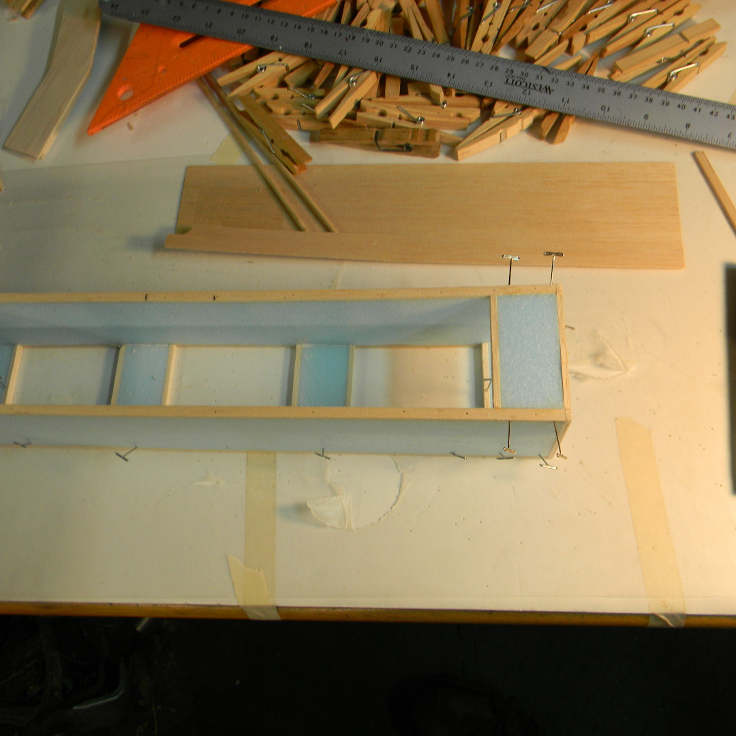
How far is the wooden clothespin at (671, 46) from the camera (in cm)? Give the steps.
Edge pixels: (610, 76), (719, 25)
Real size ≈ 8.0 cm
Size in pixels = √((719 − 610)² + (76 − 25)²) = 120 px
Focal length ≈ 790 px
Distance from the camera = focal length × real size / size in pixels = 790 × 8.0 / 120 = 52.7 cm
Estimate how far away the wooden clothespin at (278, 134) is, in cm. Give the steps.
Edge pixels: (239, 98), (305, 168)
Real size ≈ 6.7 cm
Size in pixels = √((305 − 239)² + (168 − 98)²) = 96 px
Distance from the camera = focal length × real size / size in pixels = 790 × 6.7 / 96 = 55.1 cm
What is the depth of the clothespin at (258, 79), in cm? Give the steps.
Edge pixels: (227, 96), (306, 58)
Real size ≈ 6.3 cm
Size in pixels = √((306 − 227)² + (96 − 58)²) = 88 px
Distance from the camera = focal length × real size / size in pixels = 790 × 6.3 / 88 = 56.6 cm
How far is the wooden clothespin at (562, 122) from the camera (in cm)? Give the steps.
Edge pixels: (597, 51), (553, 144)
Real size ≈ 6.8 cm
Size in pixels = √((597 − 553)² + (144 − 51)²) = 103 px
Distance from the camera = focal length × real size / size in pixels = 790 × 6.8 / 103 = 52.2 cm
